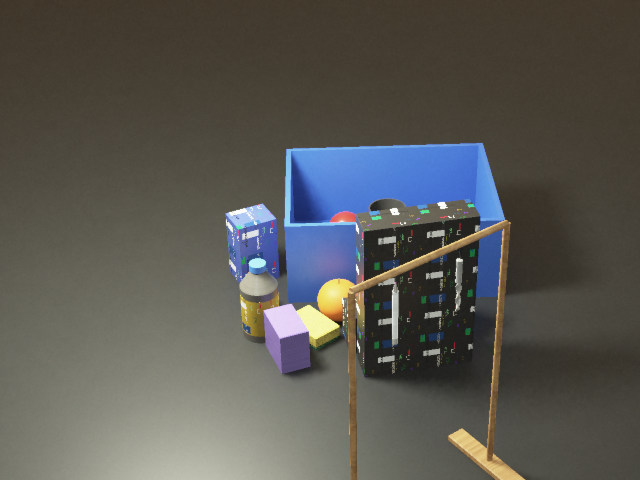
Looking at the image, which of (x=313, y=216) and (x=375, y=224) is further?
(x=313, y=216)

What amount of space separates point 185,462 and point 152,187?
2.924ft

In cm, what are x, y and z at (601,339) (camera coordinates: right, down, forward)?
(50.3, 17.8, 201.0)

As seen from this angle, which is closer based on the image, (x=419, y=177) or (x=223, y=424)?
(x=223, y=424)

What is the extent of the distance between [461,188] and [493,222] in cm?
30.6

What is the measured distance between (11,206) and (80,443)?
31.95 inches

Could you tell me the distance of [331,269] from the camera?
2089 millimetres

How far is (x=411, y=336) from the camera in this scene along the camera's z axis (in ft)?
6.262

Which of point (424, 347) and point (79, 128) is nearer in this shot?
point (424, 347)

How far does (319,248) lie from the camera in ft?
6.771

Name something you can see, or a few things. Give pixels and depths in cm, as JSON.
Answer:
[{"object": "block", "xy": [287, 338], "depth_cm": 191.4}, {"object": "bottle", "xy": [257, 299], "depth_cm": 197.4}]

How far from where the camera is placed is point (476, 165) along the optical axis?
230.6cm

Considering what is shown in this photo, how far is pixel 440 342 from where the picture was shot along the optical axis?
6.328ft

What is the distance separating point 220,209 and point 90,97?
2.280 ft

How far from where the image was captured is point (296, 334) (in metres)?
1.917

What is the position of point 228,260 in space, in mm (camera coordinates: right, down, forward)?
(-184, 41, 2257)

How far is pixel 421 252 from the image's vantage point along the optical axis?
182.0 cm

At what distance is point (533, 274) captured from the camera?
2187 millimetres
